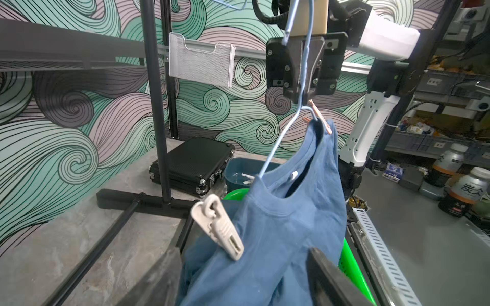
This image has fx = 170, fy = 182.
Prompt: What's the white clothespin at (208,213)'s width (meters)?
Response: 0.018 meters.

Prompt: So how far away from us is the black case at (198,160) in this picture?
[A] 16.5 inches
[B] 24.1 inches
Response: [B]

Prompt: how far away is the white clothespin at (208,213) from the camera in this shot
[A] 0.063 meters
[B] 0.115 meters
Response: [B]

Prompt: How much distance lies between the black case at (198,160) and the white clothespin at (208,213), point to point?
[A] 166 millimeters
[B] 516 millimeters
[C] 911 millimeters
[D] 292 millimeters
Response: [B]

